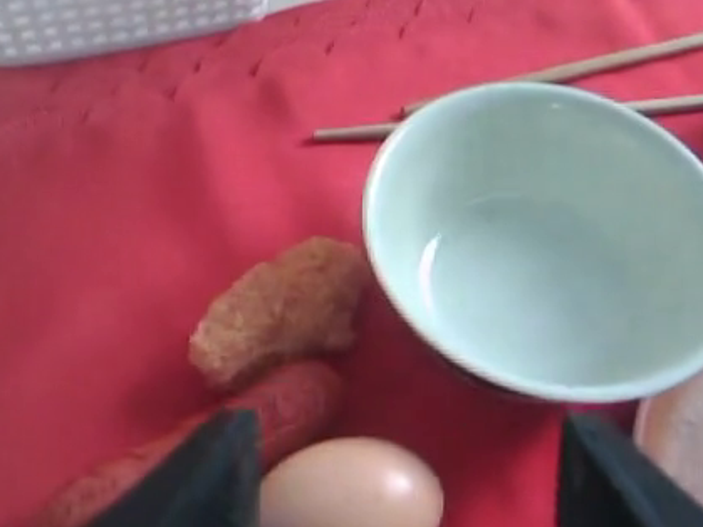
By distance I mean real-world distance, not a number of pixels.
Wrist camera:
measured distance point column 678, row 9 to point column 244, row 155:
23.7 cm
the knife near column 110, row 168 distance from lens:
not in the image
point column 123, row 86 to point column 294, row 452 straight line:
18.3 cm
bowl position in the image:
column 556, row 237
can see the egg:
yes
